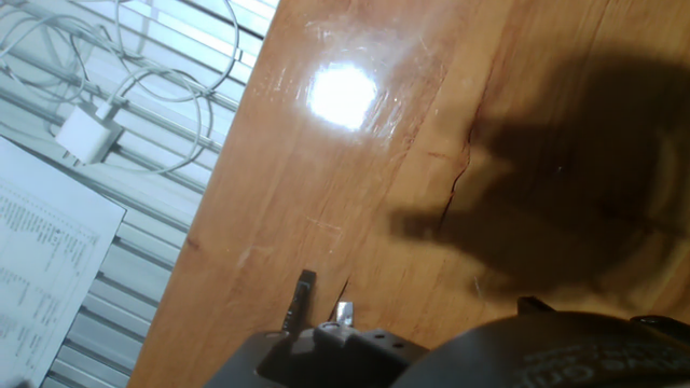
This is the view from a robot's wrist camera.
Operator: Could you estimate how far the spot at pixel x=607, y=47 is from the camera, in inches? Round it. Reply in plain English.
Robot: Along the camera's viewing axis, the spot at pixel x=607, y=47 is 17 inches out.
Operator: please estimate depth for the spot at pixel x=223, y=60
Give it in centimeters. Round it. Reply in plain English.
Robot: From the lens, the spot at pixel x=223, y=60 is about 47 centimeters away.
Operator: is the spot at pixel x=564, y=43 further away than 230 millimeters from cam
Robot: Yes
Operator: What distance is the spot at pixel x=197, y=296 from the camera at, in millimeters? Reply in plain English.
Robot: The camera is separated from the spot at pixel x=197, y=296 by 509 millimeters.
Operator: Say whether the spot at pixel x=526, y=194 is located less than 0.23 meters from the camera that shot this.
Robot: No
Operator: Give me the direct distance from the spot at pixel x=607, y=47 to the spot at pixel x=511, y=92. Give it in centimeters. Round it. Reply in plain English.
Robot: As the crow flies, the spot at pixel x=607, y=47 to the spot at pixel x=511, y=92 is 9 centimeters.
